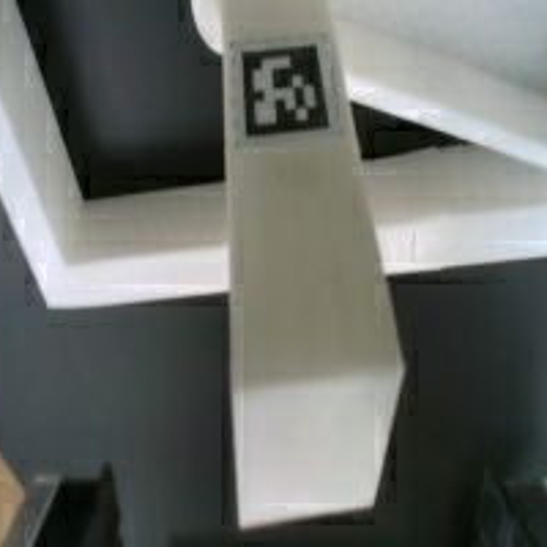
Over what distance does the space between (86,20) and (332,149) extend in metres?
0.161

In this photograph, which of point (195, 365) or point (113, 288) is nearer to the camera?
point (113, 288)

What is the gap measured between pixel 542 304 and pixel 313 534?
0.803ft

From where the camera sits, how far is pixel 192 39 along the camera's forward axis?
0.210m

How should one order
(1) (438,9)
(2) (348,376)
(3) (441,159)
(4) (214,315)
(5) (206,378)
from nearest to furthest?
(2) (348,376) < (1) (438,9) < (3) (441,159) < (4) (214,315) < (5) (206,378)

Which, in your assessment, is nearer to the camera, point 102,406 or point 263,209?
point 263,209

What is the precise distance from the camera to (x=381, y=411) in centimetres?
8.0

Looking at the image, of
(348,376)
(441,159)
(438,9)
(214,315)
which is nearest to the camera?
(348,376)

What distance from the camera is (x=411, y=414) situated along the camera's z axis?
33.7 centimetres

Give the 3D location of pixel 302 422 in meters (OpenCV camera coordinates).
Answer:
(0.005, 0.016, 0.080)

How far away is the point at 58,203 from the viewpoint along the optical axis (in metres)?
0.234

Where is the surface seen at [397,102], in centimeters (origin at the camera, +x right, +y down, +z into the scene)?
(5.3, -4.1, 18.7)

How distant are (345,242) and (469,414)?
0.288 meters

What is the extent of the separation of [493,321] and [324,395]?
251 mm

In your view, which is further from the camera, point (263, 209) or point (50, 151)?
point (50, 151)

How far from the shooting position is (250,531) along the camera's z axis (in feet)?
1.438

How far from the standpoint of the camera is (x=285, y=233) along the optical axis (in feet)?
0.291

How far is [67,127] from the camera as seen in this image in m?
0.236

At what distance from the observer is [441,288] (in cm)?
27.6

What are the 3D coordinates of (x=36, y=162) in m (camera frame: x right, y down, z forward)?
(-0.119, -0.031, 0.218)

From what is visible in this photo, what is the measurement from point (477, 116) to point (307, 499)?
0.472ft

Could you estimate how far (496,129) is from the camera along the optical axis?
0.191 metres

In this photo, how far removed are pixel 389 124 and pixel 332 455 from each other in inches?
6.41
